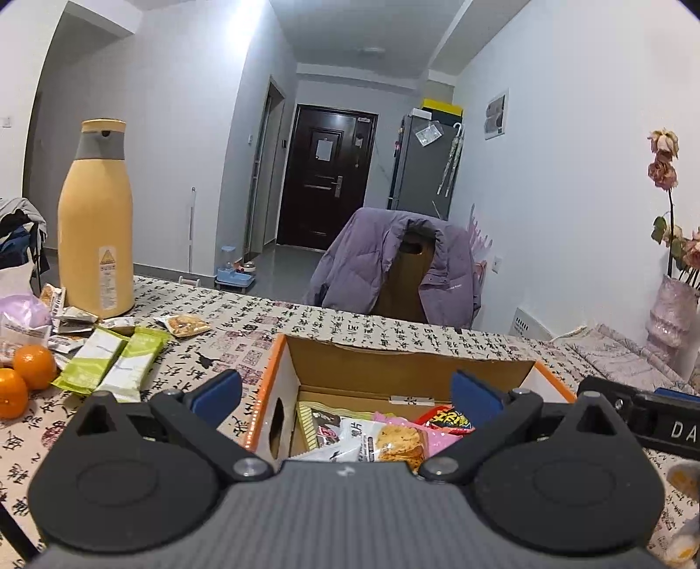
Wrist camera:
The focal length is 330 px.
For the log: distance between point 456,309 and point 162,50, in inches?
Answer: 125.4 in
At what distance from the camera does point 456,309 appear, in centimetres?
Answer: 114.6 cm
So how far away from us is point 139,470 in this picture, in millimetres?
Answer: 49 mm
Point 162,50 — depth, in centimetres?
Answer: 200.3 cm
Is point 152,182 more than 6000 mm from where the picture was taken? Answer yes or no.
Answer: No
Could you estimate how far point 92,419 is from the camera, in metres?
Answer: 0.068 m
